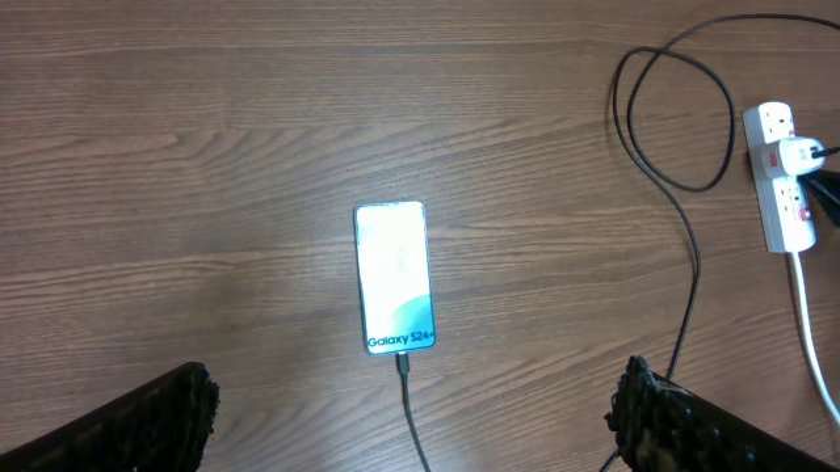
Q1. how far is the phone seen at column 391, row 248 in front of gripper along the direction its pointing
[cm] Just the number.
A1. 33.2

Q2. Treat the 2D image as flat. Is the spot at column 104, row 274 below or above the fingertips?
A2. Above.

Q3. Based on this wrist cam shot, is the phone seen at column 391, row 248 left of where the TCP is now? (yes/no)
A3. Yes.

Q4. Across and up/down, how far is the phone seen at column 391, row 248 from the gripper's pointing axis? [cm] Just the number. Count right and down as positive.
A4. -3.1, 13.9

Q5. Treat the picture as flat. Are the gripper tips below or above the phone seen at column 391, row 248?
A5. Below.

